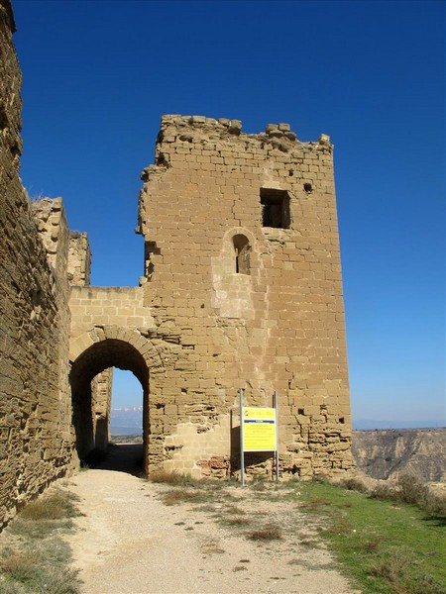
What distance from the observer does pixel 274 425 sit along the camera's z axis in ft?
38.9

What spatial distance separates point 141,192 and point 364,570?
997cm

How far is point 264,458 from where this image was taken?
39.4ft

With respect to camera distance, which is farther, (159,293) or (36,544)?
(159,293)

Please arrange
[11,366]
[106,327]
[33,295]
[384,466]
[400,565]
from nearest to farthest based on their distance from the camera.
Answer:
[400,565]
[11,366]
[33,295]
[106,327]
[384,466]

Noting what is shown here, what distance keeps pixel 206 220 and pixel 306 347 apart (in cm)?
403

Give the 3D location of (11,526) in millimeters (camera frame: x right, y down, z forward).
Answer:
(-2562, 2778, 6293)

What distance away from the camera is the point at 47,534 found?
635cm

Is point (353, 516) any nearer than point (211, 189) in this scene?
Yes

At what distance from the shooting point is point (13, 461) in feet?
21.5

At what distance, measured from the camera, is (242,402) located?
38.8 feet

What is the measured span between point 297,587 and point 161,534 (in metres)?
2.57

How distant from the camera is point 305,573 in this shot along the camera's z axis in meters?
5.41

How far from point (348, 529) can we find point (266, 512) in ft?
5.60

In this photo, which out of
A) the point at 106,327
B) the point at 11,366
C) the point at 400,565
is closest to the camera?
the point at 400,565

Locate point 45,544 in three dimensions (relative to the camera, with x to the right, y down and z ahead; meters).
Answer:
(-2.01, 2.81, 5.88)

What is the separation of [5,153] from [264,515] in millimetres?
6479

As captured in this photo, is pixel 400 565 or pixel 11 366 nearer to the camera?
pixel 400 565

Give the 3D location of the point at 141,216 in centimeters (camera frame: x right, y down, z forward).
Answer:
(-201, -199, 1279)

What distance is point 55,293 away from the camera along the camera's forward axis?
384 inches

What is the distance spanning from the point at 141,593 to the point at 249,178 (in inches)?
417

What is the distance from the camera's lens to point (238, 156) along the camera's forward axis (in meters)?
13.7

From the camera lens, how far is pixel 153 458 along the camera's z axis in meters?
11.6
